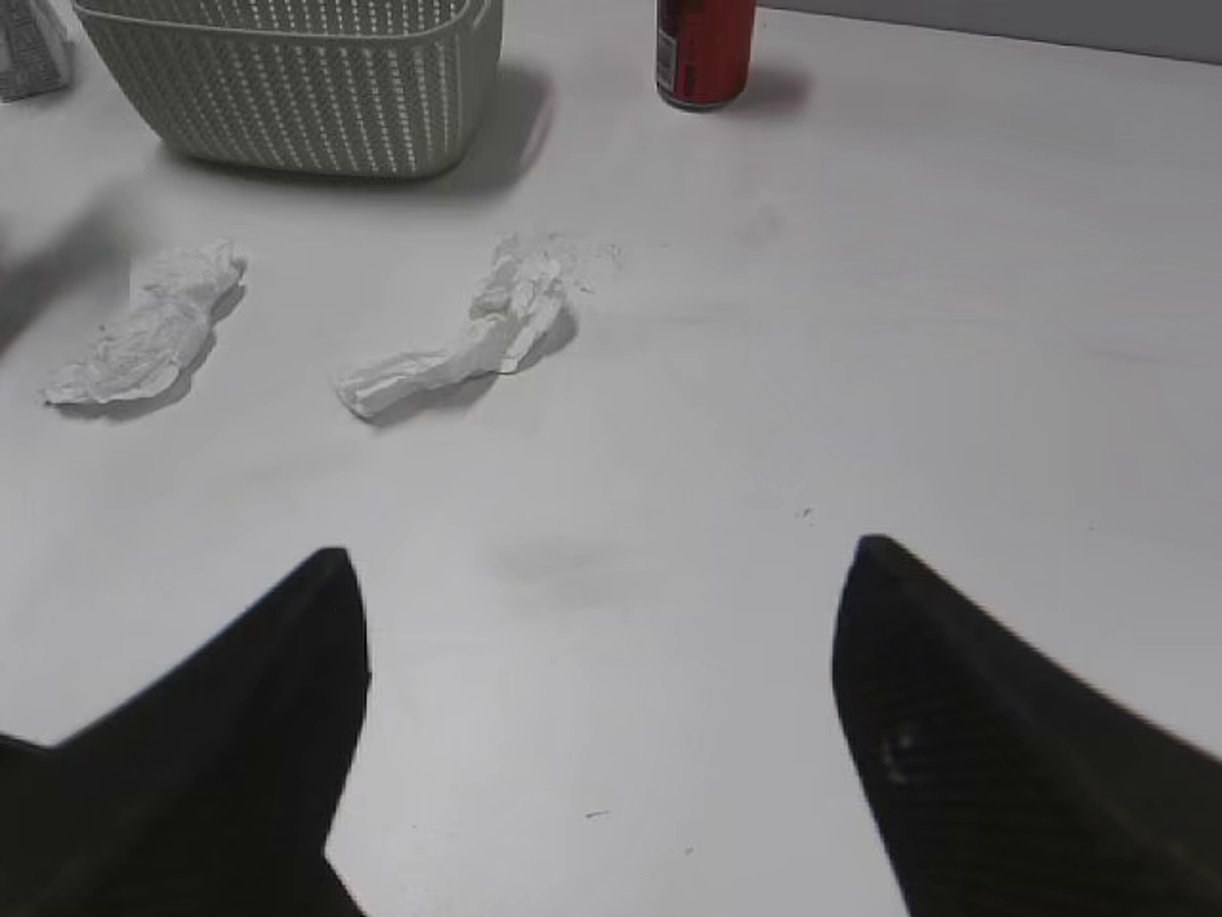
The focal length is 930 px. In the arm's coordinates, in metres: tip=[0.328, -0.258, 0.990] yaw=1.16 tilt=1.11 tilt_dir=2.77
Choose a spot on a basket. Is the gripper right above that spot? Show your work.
Basket: at (289, 98)
Where the gripper would land: below the picture
Error right in the picture ≈ -0.162 m
Error up in the picture ≈ 0.371 m
Picture right, in the arm's axes = (cos(yaw), sin(yaw)) = (cos(1.16), sin(1.16)) = (0.399, 0.917)
Picture up, in the arm's axes = (-sin(yaw), cos(yaw)) = (-0.917, 0.399)
Move = error right × picture right + error up × picture up = -0.162 × (0.399, 0.917) + 0.371 × (-0.917, 0.399) = (-0.405, -0.001) m
Target = tip + move = (0.328, -0.258) + (-0.405, -0.001) = (-0.077, -0.259) m
Length of the move = √((-0.405)² + (-0.001)²) = 0.405 m
Lined up (within 0.02 m)? 0.405 ≥ 0.02, so no
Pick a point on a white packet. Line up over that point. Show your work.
White packet: at (161, 337)
Where the gripper would land: below the picture
Error right in the picture ≈ -0.204 m
Error up in the picture ≈ 0.241 m
Picture right, in the arm's axes = (cos(yaw), sin(yaw)) = (cos(1.16), sin(1.16)) = (0.399, 0.917)
Picture up, in the arm's axes = (-sin(yaw), cos(yaw)) = (-0.917, 0.399)
Move = error right × picture right + error up × picture up = -0.204 × (0.399, 0.917) + 0.241 × (-0.917, 0.399) = (-0.302, -0.091) m
Target = tip + move = (0.328, -0.258) + (-0.302, -0.091) = (0.026, -0.349) m
Length of the move = √((-0.302)² + (-0.091)²) = 0.315 m
Lined up before moving (within 0.02 m)? 0.315 ≥ 0.02, so no
